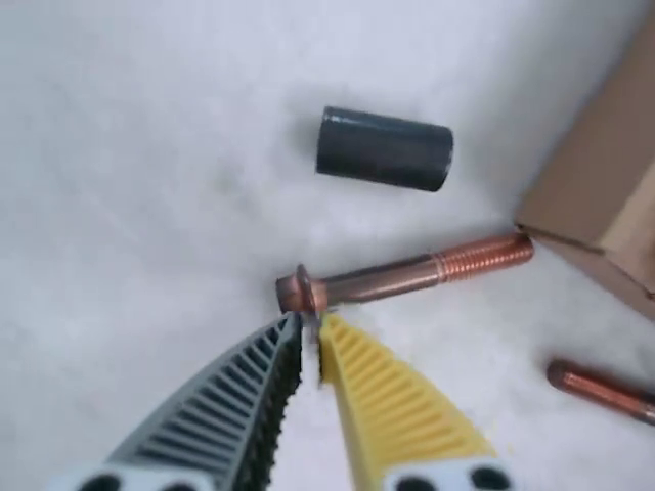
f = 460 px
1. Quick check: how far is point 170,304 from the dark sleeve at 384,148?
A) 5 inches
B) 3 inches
B)
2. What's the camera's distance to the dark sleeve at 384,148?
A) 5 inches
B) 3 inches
A)
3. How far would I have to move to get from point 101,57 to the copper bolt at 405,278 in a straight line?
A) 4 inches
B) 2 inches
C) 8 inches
A)
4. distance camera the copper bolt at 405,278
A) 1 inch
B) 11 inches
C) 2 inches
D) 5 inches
D)
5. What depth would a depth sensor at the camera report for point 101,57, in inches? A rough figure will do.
5 inches
